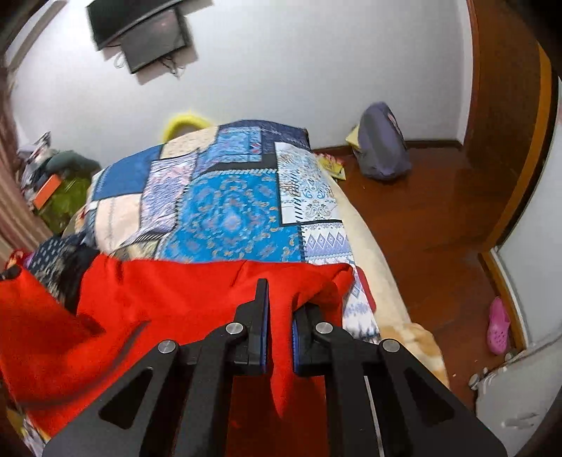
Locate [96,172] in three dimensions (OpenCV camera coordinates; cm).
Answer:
(-143.8, -48.9, 127.0)

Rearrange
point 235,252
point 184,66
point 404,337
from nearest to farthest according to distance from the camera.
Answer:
point 404,337, point 235,252, point 184,66

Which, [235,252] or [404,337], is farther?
[235,252]

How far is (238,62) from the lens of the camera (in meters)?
0.919

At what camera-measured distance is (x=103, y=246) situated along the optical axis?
478mm

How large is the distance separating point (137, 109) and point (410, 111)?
1.830 meters

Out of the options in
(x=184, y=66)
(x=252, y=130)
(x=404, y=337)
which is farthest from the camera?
(x=184, y=66)

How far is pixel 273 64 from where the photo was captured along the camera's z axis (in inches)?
37.07

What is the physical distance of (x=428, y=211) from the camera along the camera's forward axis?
3.041 ft

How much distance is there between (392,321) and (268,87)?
126.0 cm

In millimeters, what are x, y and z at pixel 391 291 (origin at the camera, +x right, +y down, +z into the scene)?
(206, 103, 329)

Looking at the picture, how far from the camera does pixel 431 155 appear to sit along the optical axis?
4.016 ft

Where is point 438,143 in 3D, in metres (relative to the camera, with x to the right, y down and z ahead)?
(1.321, -0.714, 1.255)

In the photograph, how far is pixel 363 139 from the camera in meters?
1.113

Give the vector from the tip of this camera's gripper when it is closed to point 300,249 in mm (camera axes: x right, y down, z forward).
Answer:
(45, -7, 238)

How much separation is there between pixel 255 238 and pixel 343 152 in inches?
48.43

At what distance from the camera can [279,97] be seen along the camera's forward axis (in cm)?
109.9

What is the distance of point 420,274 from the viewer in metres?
0.740

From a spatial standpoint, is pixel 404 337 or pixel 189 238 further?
pixel 189 238

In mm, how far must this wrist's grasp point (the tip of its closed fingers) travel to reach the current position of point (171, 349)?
76

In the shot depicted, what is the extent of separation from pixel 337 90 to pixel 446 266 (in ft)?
3.680

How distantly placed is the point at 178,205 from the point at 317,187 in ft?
0.985

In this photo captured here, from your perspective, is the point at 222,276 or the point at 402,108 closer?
the point at 222,276

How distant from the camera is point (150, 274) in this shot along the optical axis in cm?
28.9

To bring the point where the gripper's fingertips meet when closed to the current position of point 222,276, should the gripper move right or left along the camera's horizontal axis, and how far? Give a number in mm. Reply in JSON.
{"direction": "left", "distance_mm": 71}

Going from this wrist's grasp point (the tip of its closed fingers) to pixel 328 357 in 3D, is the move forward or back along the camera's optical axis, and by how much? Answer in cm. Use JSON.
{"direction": "back", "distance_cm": 6.3}

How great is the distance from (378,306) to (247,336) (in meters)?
0.272
